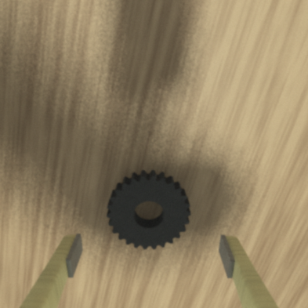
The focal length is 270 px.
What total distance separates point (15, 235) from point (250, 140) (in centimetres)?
13.2

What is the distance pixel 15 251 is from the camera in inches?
5.77

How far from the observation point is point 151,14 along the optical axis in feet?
0.37

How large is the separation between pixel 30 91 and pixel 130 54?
4.7 centimetres

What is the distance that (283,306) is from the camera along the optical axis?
0.536 ft

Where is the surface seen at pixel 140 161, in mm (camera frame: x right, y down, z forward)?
(-7, 4, 132)

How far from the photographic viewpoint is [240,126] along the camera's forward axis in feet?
0.42

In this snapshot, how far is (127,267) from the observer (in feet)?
0.50

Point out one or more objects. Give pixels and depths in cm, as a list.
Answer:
- gear (144,226): 13.4 cm

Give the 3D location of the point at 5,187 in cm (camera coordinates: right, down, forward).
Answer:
(-7.5, 1.7, 13.5)

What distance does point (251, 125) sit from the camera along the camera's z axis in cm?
12.8

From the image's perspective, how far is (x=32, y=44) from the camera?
0.12m

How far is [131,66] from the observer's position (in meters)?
0.12
